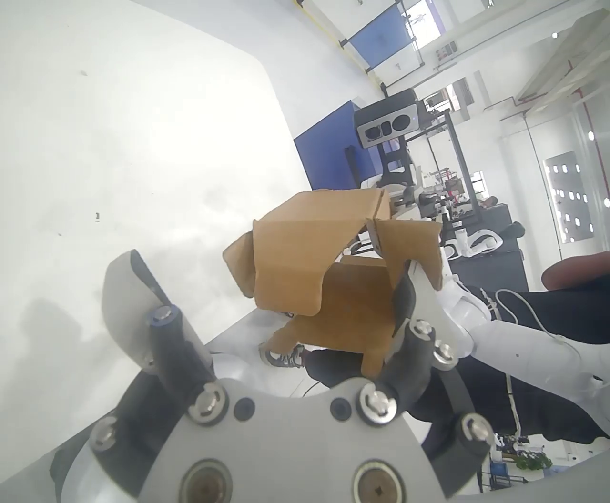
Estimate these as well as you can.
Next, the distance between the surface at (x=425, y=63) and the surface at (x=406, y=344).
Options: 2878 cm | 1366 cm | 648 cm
648 cm

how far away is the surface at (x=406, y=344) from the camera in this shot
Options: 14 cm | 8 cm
8 cm

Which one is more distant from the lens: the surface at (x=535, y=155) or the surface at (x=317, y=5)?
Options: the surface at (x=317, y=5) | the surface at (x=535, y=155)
the surface at (x=535, y=155)

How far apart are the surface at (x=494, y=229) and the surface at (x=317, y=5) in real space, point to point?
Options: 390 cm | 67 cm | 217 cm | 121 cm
390 cm

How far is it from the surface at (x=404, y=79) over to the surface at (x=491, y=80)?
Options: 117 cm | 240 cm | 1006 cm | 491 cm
240 cm

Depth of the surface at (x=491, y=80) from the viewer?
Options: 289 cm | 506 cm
506 cm

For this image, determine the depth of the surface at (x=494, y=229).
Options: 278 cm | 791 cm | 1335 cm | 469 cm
278 cm

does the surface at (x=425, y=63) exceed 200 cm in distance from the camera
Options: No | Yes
Yes

